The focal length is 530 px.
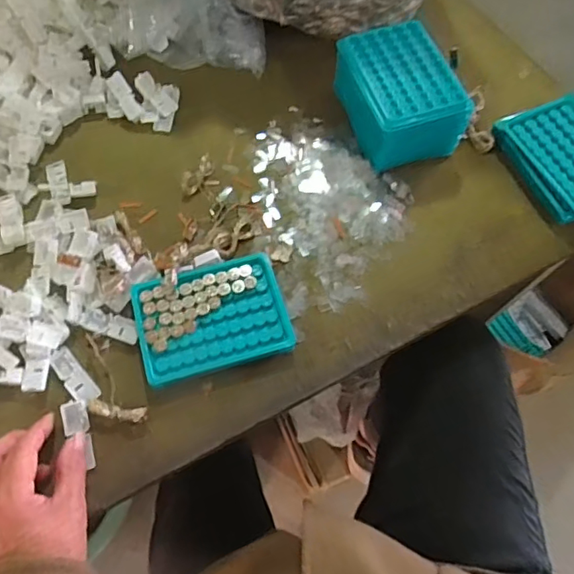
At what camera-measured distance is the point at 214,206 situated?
20.66 inches

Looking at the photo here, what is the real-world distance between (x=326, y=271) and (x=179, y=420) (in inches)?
7.54

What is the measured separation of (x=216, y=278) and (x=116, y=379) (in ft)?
0.405

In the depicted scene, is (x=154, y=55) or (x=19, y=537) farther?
(x=154, y=55)

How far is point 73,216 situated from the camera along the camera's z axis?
0.494 m

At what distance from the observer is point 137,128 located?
564 millimetres

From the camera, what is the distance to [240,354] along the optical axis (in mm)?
461

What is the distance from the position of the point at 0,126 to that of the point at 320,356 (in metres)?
0.405

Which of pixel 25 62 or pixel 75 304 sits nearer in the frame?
pixel 75 304

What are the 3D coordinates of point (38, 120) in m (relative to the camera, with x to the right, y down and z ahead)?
(-0.260, -0.174, 0.527)

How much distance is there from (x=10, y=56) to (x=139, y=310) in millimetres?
316

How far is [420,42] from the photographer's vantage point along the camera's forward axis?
0.525 meters

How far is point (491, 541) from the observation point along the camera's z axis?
1.570ft

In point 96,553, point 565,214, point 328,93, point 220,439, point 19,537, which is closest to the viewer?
point 19,537

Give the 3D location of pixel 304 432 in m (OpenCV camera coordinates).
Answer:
(0.025, 0.215, 0.796)

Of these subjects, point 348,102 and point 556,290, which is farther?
point 556,290

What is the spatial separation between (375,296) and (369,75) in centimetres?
21.8

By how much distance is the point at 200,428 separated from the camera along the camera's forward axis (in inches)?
17.67

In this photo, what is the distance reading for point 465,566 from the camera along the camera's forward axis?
0.463m

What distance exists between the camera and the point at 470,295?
511 mm

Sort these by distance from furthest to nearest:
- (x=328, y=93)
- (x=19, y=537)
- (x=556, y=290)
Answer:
(x=556, y=290) → (x=328, y=93) → (x=19, y=537)

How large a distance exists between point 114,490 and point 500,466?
0.347 m

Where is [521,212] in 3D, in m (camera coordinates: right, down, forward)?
(0.239, -0.078, 0.551)
